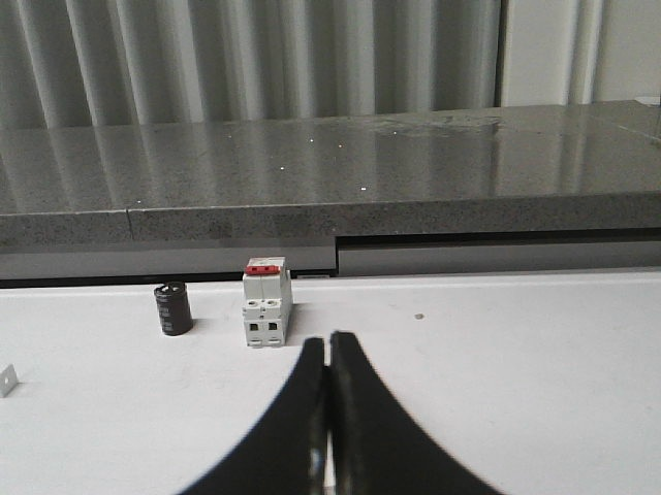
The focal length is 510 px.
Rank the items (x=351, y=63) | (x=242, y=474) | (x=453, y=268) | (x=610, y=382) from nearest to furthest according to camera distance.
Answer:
(x=242, y=474) < (x=610, y=382) < (x=453, y=268) < (x=351, y=63)

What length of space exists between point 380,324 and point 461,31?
0.778 meters

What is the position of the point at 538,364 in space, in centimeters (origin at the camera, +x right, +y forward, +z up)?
(17.6, 42.6, -10.8)

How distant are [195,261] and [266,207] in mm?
114

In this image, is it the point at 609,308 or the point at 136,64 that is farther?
the point at 136,64

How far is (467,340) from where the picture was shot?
461mm

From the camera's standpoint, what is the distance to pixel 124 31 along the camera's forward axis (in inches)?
42.04

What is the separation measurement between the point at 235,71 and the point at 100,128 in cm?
31.7

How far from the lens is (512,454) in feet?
1.115

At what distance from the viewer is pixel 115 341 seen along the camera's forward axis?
49.5 cm

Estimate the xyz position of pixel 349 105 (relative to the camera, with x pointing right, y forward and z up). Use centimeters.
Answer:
(4.9, 111.7, 28.5)

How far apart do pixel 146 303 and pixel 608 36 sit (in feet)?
3.319

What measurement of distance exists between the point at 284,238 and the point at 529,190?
27.2cm

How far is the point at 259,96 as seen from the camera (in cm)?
111.1

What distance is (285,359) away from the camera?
0.452 m

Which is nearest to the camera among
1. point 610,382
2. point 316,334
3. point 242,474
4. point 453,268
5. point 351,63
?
point 242,474

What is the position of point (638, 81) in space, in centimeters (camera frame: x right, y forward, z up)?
(64.8, 106.7, 32.0)

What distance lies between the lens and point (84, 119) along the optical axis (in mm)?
1180

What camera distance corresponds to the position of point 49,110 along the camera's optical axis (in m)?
1.143

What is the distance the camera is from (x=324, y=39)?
106.8 centimetres

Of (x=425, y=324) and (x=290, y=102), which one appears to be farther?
(x=290, y=102)

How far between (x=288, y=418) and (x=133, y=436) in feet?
1.143

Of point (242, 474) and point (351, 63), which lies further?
point (351, 63)
